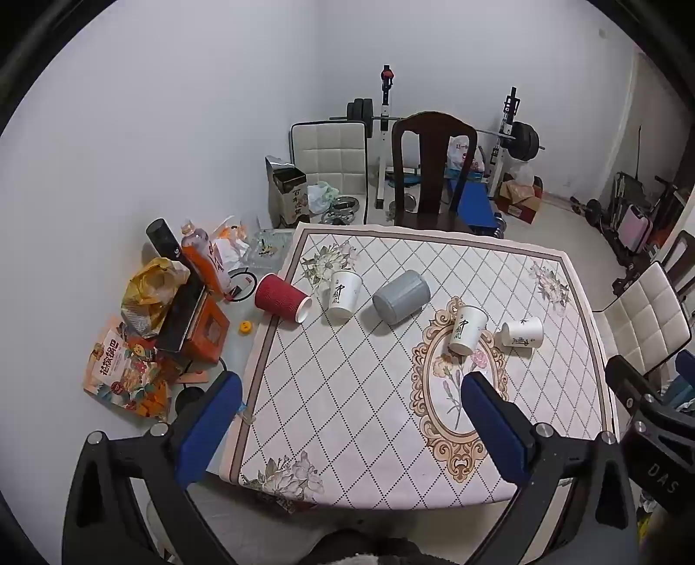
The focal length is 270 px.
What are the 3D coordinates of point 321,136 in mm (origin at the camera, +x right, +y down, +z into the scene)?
(-147, -825, 1218)

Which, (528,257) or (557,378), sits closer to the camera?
(557,378)

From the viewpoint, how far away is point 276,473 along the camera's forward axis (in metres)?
0.395

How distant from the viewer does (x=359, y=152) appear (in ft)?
4.130

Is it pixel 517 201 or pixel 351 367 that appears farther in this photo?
pixel 517 201

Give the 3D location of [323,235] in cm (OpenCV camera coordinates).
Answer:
(-7.5, -17.0, 76.0)

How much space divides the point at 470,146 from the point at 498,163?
1111 millimetres

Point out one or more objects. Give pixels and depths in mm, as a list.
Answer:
- grey cup [401, 297]: 530 mm
- red ribbed cup [281, 298]: 549 mm
- patterned table [348, 391]: 493 mm
- small white cup [522, 333]: 482 mm
- white paper cup [344, 294]: 562 mm

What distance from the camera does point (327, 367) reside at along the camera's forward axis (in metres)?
0.524

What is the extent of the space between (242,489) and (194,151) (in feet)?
3.172

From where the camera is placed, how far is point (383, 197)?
2.077m

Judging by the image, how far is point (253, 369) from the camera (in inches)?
20.69

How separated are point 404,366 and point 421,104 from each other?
216.7 cm

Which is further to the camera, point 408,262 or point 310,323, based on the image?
point 408,262

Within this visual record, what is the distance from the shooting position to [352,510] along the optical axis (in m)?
0.361

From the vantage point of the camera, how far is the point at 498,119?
169.2 centimetres

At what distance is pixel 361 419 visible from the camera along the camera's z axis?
45.9 cm

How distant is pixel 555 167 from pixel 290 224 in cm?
265.3
